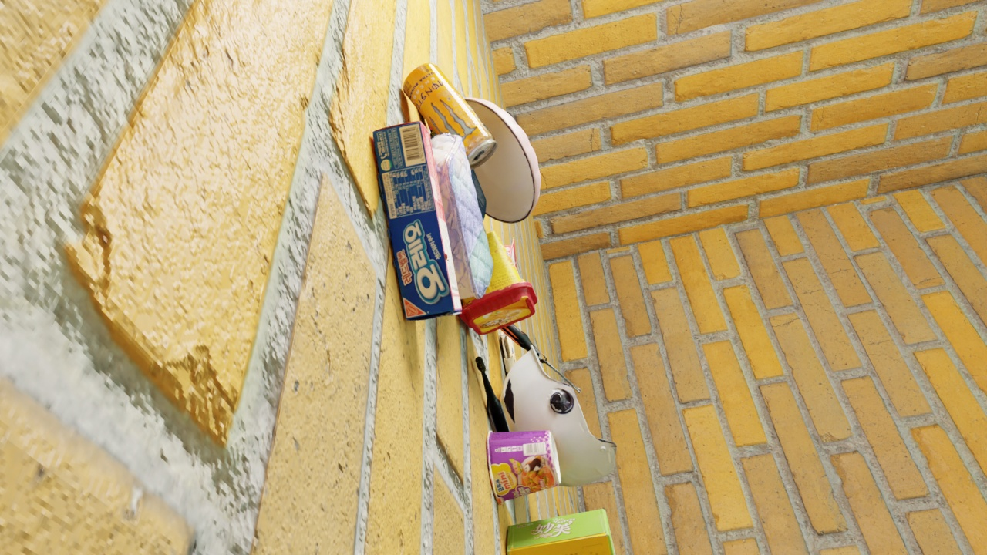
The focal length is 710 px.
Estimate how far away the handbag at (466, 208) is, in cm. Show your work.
Opposite edges: (449, 133), (480, 298)
Actual size parallel to the image plane ≈ 21.1 cm
Apparent size = √((480 − 449)² + (298 − 133)²) = 168 px
Distance from the camera = focal length × actual size ÷ apparent size = 710 × 21.1 ÷ 168 = 89.2 cm
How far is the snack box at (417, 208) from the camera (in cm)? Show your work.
Opposite edges: (398, 125), (433, 317)
Actual size parallel to the image plane ≈ 21.0 cm
Apparent size = √((433 − 398)² + (317 − 125)²) = 195 px
Distance from the camera = focal length × actual size ÷ apparent size = 710 × 21.0 ÷ 195 = 76.5 cm
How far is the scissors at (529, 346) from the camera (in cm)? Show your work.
Opposite edges: (505, 326), (581, 391)
Actual size parallel to the image plane ≈ 19.3 cm
Apparent size = √((581 − 505)² + (391 − 326)²) = 100 px
Distance from the camera = focal length × actual size ÷ apparent size = 710 × 19.3 ÷ 100 = 137.0 cm
